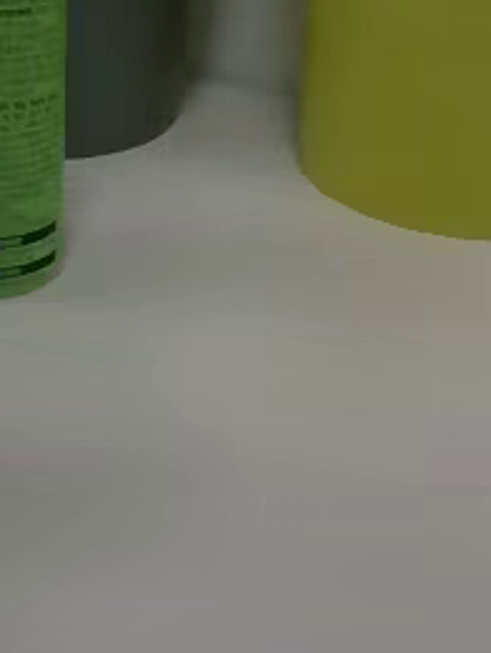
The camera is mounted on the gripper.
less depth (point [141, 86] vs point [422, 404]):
point [422, 404]
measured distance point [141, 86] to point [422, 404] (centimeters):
24.7
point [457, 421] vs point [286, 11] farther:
point [286, 11]
